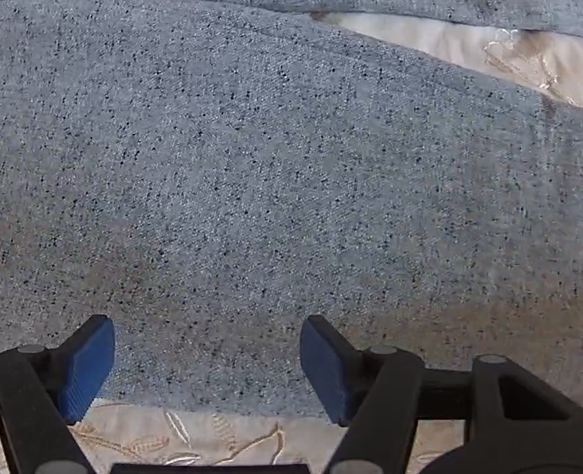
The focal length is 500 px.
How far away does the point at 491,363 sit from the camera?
0.335 feet

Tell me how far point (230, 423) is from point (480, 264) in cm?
13.0

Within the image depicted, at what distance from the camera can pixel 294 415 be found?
0.659ft

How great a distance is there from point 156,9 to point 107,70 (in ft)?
0.131

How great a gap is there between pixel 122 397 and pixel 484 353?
15.9 cm

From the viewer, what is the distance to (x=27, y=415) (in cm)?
7.1

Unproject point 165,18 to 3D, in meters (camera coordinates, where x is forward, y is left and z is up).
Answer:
(0.223, 0.060, 0.108)

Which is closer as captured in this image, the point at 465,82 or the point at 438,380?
the point at 438,380

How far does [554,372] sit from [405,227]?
10.0 centimetres

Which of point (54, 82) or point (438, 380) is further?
point (54, 82)

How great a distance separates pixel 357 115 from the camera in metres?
0.229

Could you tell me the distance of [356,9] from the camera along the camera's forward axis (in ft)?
0.790

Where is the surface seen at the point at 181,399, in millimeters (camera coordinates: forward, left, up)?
(200, 45, -69)

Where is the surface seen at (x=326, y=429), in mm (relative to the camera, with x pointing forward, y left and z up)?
(204, -17, -83)

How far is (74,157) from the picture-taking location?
22.1cm

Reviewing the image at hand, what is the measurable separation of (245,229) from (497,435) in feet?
0.526

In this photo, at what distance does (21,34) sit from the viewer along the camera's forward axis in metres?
0.221

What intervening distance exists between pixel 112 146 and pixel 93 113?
0.022 metres

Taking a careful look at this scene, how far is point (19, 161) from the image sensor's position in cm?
22.0

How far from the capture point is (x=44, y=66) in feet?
0.738

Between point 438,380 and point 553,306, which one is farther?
point 553,306
